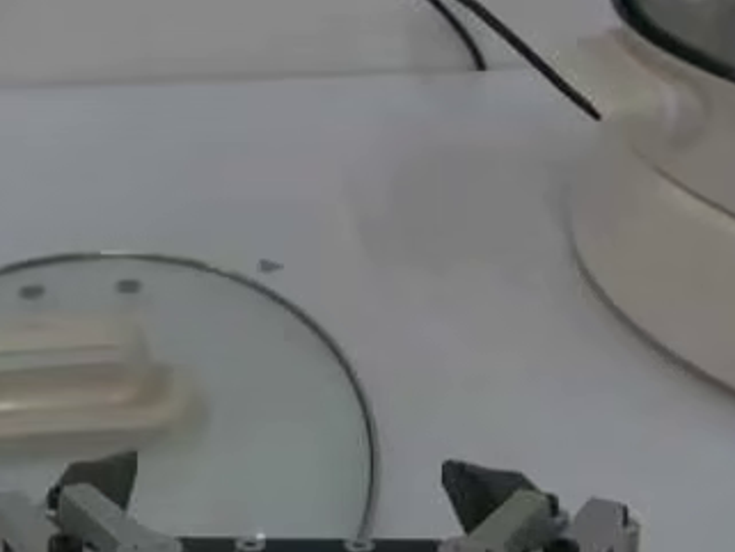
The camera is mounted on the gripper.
Measure the straight-line distance from the spot at pixel (72, 159) to the spot at pixel (397, 324). In millimetres, please. No need to be exact. Answer in a sentence.
The segment joining the spot at pixel (72, 159) and the spot at pixel (397, 324) has a length of 276 mm.
What is the range offset of the spot at pixel (104, 156) behind the spot at pixel (614, 498) in millimetres? No need to be exact. Answer in a sentence.
Compared with the spot at pixel (614, 498), the spot at pixel (104, 156) is farther from the lens by 186 mm.
Does the gap between the lens and the spot at pixel (433, 314) exceed 200 mm?
Yep
Guess how far the spot at pixel (177, 10) is from the lens. In millimetres, please. No need to be exact. Answer in a sentence.
Relative to the camera, the spot at pixel (177, 10) sits at a depth of 592 mm.
What's the z-distance of the spot at pixel (397, 324) from the camera in millimetres? No need to be exact. Answer in a sentence.
From the viewpoint of this photo, the spot at pixel (397, 324) is 412 mm away.
Taking the spot at pixel (65, 337) as the reference, how far behind it is the spot at pixel (72, 159) in depth in millimetres? No need to be exact. Answer in a sentence.
Seen from the camera, the spot at pixel (72, 159) lies further off than the spot at pixel (65, 337) by about 220 mm.
The spot at pixel (433, 314) and the spot at pixel (104, 156): distance in millimetres? No need to be exact. Answer in a sentence.
The spot at pixel (104, 156) lies at a distance from the spot at pixel (433, 314) of about 269 mm.
